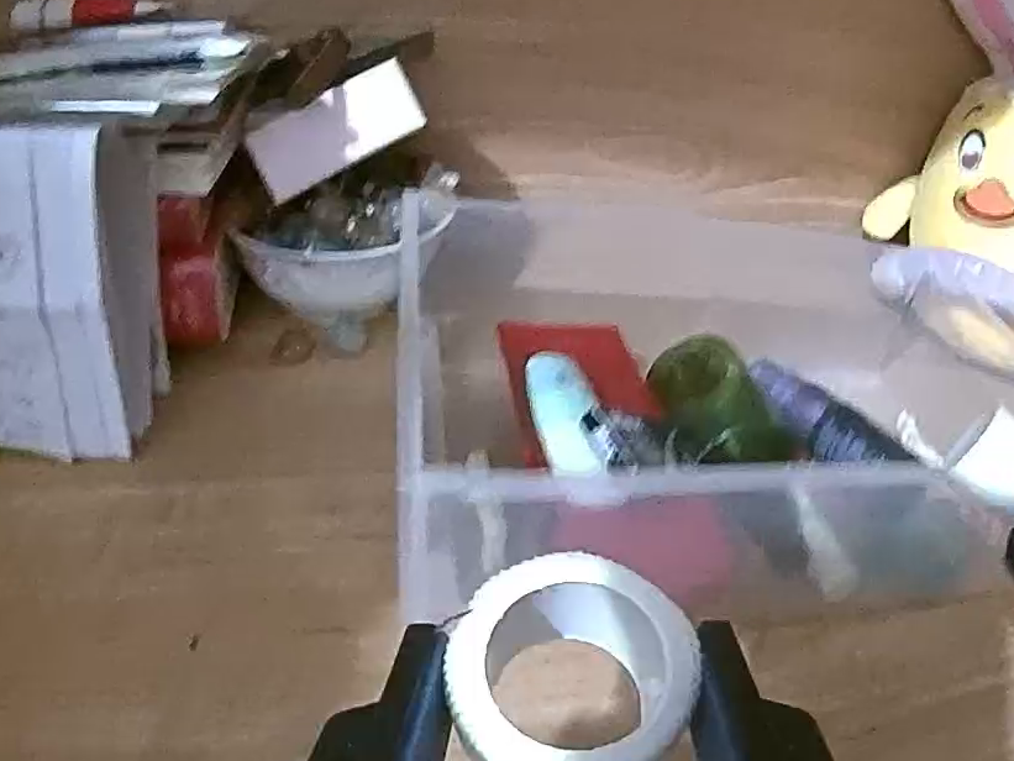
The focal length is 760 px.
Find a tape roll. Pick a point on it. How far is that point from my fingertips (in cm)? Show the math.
Where the fingertips would meet: pixel (569, 651), depth: about 13.1 cm
Tape roll: pixel (595, 601), depth: about 11.7 cm
Forward = object depth - fingertip depth = 11.7 - 13.1 = -1.4 cm
Right of the fingertips: about 0.4 cm
Down from the fingertips: about -1.2 cm
Total distance = sqrt(forward^2 + right^2 + down^2) = sqrt((-1.4)^2 + 0.4^2 + (-1.2)^2) = 1.9 cm
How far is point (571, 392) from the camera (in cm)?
25.5
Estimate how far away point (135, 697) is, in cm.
19.2
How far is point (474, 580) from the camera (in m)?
0.201
